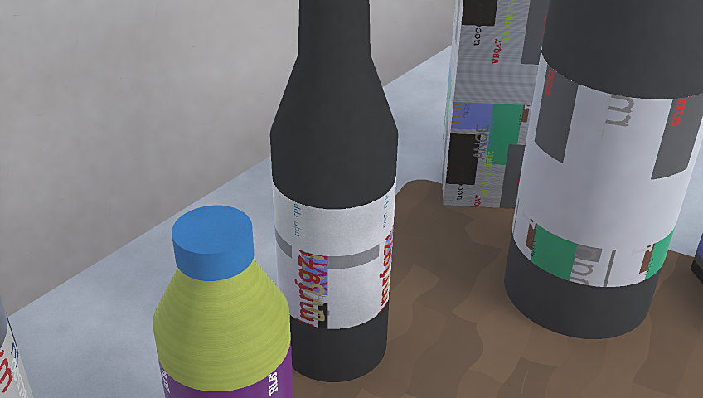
The Euclidean distance from the spot at pixel (156, 319) to the bottle @ (221, 314) measures 0.034 meters.
The spot at pixel (269, 376) and the spot at pixel (627, 104) sit about 0.205 meters from each other.
By my estimate, the spot at pixel (585, 44) is 0.368 meters from the camera.
The distance separating the spot at pixel (585, 44) and the spot at pixel (437, 94) is roughly 0.334 meters.
The spot at pixel (282, 240) lies at a distance from the spot at pixel (351, 379) of about 0.093 meters.
